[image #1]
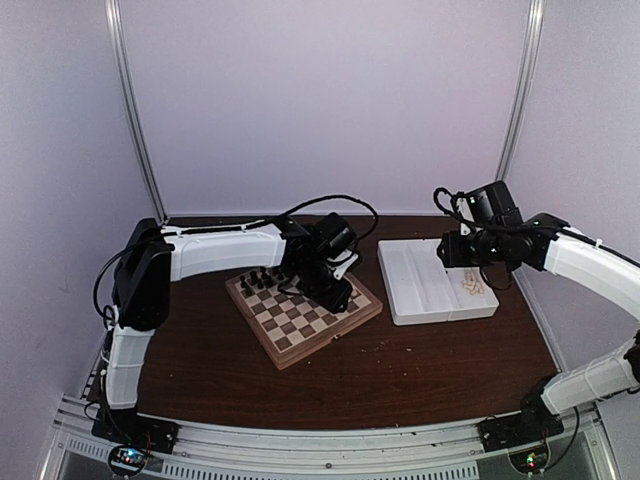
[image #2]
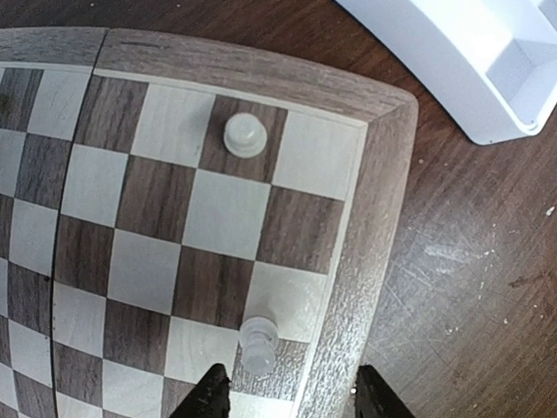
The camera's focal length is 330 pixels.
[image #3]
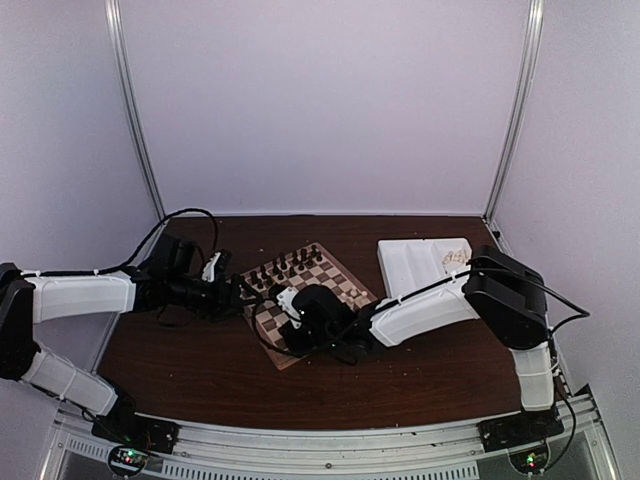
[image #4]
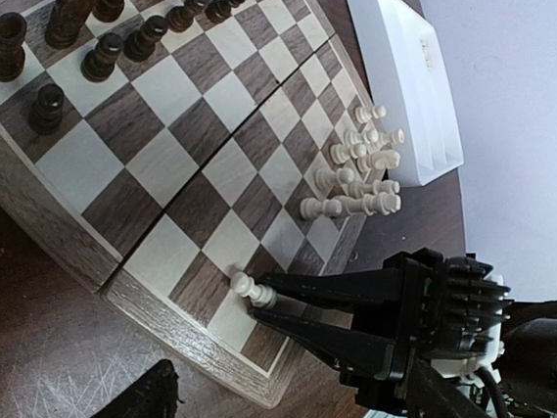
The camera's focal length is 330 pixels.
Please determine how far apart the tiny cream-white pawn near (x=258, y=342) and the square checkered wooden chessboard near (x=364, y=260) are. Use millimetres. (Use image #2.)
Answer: About 53 millimetres, straight-line.
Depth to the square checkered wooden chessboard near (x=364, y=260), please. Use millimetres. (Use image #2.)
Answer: About 131 millimetres.
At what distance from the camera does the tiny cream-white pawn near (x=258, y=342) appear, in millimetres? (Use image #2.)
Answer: That's 116 millimetres.
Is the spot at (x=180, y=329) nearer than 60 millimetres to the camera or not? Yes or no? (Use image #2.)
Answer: No
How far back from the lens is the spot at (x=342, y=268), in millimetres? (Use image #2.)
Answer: It's about 131 millimetres away.
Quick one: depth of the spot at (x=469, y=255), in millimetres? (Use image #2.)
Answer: 160 millimetres, roughly.
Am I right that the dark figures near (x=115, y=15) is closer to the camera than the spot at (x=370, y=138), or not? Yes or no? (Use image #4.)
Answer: Yes
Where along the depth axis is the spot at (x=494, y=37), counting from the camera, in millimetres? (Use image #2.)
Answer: I'd say 153 millimetres.
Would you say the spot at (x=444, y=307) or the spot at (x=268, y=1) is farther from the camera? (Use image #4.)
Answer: The spot at (x=268, y=1), I'd say.
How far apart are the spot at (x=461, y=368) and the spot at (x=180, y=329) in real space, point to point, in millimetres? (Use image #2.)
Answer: The distance is about 162 millimetres.
